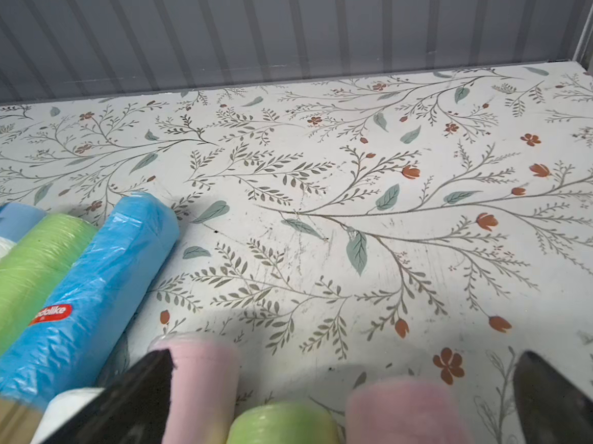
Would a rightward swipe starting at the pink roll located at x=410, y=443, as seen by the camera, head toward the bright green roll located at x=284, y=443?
no
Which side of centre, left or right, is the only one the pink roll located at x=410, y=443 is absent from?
left
